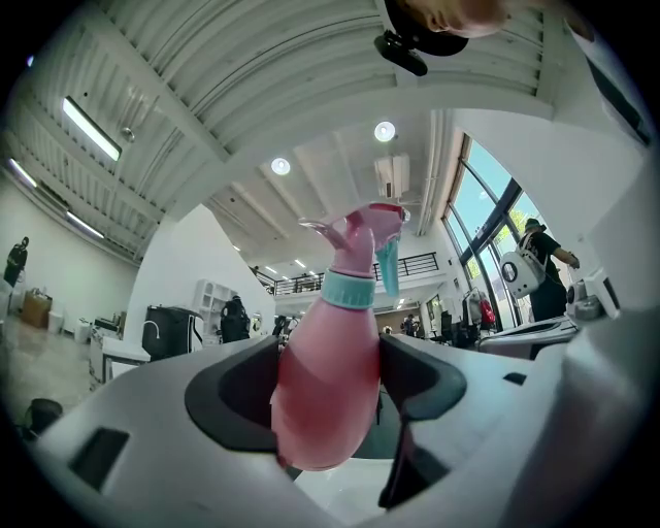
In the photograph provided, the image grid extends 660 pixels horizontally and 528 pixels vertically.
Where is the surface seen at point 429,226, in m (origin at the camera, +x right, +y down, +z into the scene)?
(4.338, -1.527, 5.919)

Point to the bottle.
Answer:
(324, 382)

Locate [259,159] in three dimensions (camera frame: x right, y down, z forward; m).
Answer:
(-0.675, -0.998, 1.275)

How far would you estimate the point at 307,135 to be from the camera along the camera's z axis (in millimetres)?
1122

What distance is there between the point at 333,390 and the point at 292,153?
5.781 meters

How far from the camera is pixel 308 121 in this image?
1.041 m

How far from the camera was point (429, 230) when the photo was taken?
6.069m

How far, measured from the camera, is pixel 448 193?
406.7cm

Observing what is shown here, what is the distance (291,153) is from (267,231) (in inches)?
168.91

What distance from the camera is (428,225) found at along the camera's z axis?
5861 mm

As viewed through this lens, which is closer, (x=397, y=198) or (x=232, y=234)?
(x=397, y=198)

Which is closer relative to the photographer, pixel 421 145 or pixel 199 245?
pixel 199 245

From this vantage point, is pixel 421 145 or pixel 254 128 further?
pixel 421 145

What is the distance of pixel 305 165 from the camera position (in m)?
4.824

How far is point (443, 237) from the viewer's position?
4896 mm

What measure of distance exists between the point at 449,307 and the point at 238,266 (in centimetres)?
738.5

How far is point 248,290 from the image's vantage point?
4.385m

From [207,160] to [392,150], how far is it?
16.348 feet
